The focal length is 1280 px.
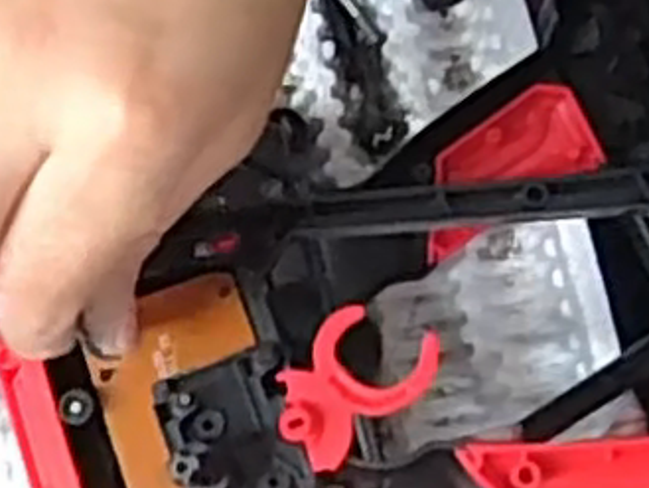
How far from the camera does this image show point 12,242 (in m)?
0.242

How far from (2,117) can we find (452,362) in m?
0.242

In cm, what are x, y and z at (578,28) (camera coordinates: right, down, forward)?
(9.0, -7.6, 44.9)

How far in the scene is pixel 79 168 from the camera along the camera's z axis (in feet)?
0.769

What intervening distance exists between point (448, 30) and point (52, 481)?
240 millimetres

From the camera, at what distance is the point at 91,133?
232mm

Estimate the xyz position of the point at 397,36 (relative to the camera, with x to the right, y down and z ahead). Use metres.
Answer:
(0.026, -0.073, 0.449)

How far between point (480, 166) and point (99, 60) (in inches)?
8.27

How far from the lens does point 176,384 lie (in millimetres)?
313

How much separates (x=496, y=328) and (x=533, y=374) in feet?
0.066

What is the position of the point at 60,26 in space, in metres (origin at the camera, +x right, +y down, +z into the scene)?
(-0.048, -0.039, 0.232)

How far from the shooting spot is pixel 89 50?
229 millimetres

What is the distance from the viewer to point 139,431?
31.4 cm

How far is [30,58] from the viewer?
0.229m

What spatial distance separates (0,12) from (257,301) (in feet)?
0.373

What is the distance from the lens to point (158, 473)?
312 mm

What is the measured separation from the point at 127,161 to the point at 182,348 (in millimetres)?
94

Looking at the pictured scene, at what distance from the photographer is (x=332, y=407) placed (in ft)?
0.997
